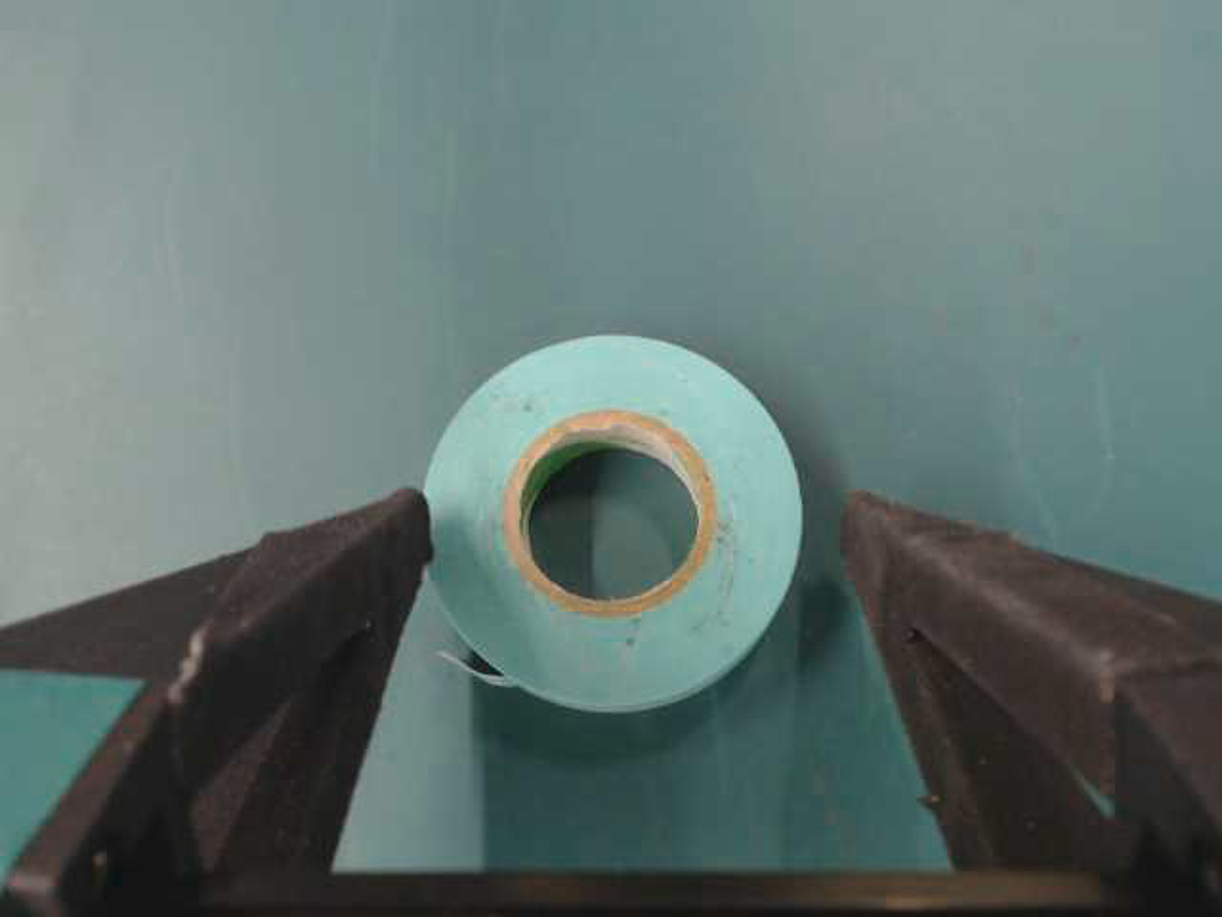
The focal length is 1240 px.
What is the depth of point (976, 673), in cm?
11.3
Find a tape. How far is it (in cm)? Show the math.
Location: (642, 650)
Edges: (613, 337), (613, 711)
Size in the image = 711 - 337 = 374 px
Physical size ≈ 5.3 cm
Distance = focal length × physical size / size in the image = 1240 × 5.3 / 374 = 17.6 cm
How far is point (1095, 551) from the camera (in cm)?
18.0
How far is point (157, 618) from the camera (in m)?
0.103
